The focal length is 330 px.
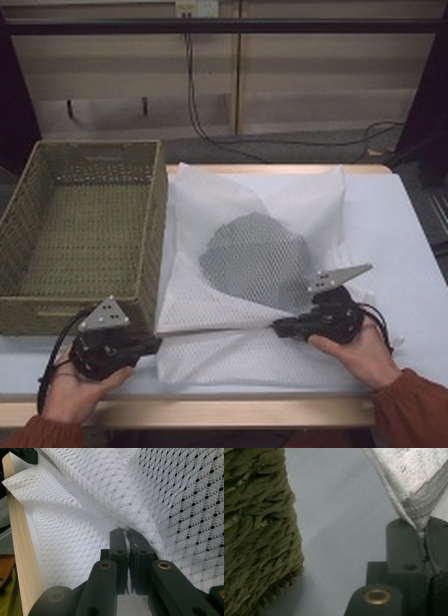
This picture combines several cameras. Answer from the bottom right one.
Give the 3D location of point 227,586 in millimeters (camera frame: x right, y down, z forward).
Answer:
(-32, 16, 104)

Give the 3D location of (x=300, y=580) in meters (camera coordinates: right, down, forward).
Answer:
(-0.014, 0.021, 0.144)

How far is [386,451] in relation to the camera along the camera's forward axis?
134 millimetres

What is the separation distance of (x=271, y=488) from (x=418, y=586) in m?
0.043

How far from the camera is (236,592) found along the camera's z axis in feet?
0.366

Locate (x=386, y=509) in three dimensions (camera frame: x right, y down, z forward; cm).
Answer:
(2.6, -1.1, 16.4)

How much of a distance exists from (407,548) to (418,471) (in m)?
0.055

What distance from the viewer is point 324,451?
0.593 feet

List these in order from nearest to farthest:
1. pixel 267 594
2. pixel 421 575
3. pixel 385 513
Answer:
pixel 421 575
pixel 267 594
pixel 385 513

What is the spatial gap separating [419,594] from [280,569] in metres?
0.058

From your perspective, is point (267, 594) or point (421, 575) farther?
point (267, 594)

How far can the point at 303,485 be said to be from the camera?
0.169 m

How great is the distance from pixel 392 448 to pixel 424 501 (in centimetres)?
2.6

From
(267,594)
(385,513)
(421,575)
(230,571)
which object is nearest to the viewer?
(421,575)

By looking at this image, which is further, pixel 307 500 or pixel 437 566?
pixel 307 500

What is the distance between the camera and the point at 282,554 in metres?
0.114

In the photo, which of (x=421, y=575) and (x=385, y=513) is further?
(x=385, y=513)

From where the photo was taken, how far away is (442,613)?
0.077 meters

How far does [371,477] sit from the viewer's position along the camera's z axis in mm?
174

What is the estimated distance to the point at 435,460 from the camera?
14.4cm

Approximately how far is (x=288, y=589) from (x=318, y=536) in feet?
0.094

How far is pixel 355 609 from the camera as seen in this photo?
69 millimetres

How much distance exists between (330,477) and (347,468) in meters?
0.011
